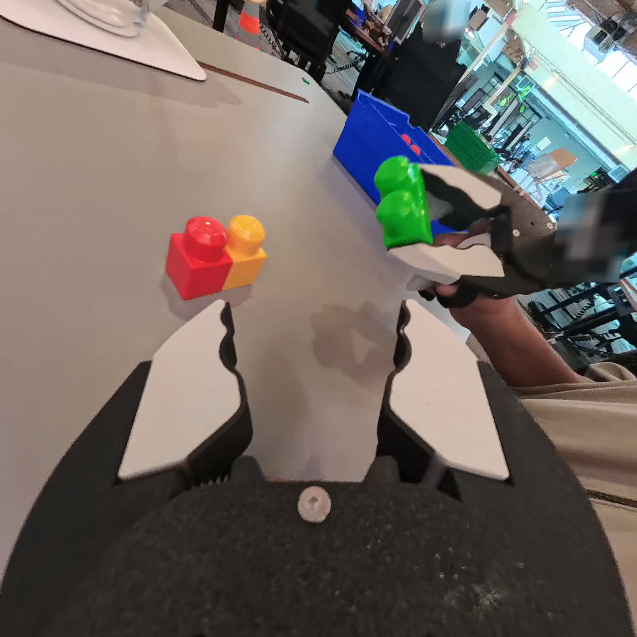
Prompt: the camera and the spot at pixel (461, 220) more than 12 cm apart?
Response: Yes

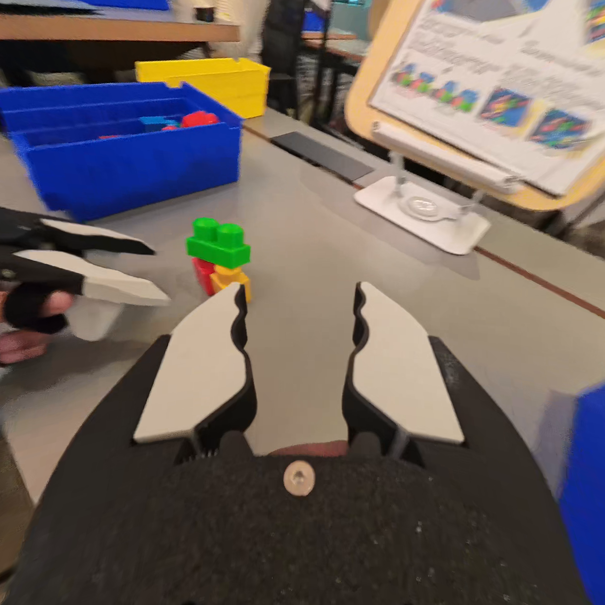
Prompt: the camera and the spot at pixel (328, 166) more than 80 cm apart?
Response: No

